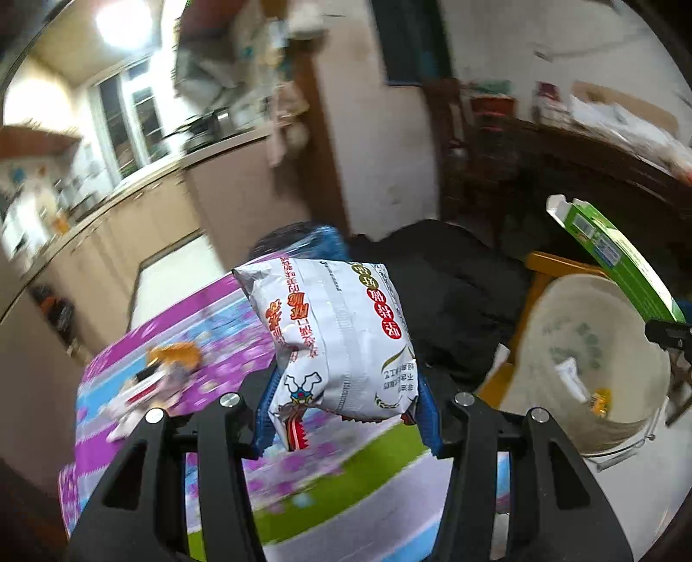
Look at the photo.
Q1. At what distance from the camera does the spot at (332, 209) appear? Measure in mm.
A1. The spot at (332, 209) is at a depth of 1226 mm.

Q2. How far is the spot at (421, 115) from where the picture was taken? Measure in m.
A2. From where the picture was taken, the spot at (421, 115) is about 1.193 m away.

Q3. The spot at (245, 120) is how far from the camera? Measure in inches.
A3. The spot at (245, 120) appears at a camera distance of 60.7 in.

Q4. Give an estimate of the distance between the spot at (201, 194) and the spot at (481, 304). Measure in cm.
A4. The distance of the spot at (201, 194) from the spot at (481, 304) is about 124.5 cm.

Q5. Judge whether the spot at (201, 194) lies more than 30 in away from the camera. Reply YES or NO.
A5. YES

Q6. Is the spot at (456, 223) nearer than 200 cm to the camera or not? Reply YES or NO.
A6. YES

